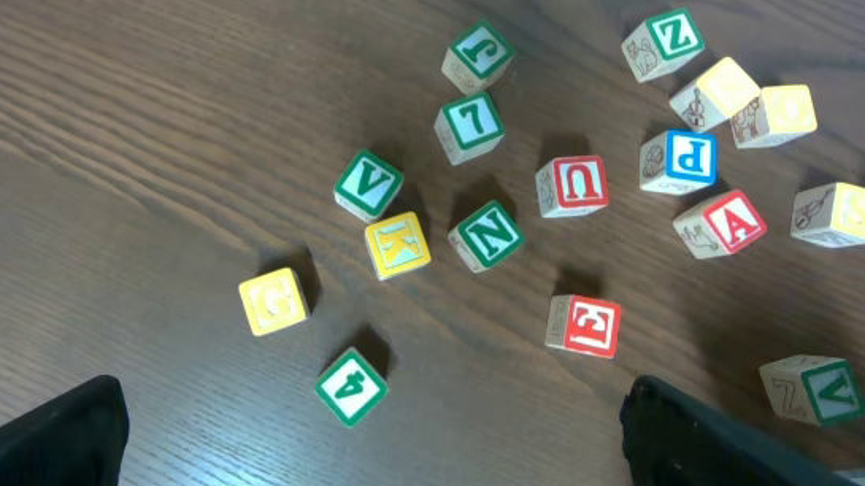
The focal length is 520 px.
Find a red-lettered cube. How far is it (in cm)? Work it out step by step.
Location: (583, 326)
Endpoints: (579, 352), (588, 297)
Size in the image = √((588 − 579)² + (352 − 297)²) = 56 px
Real size ≈ 3.0 cm
Depth = focal length × real size ÷ size in the image = 520 × 3.0 ÷ 56 = 27.9 cm
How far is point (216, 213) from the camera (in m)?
0.319
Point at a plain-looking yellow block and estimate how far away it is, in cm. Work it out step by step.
Location: (269, 293)
Endpoints: (245, 310), (301, 292)
Size in the image = √((301 − 245)² + (310 − 292)²) = 59 px
Real size ≈ 3.2 cm
Depth = focal length × real size ÷ size in the image = 520 × 3.2 ÷ 59 = 28.2 cm
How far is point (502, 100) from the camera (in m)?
0.337
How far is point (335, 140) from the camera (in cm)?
32.9
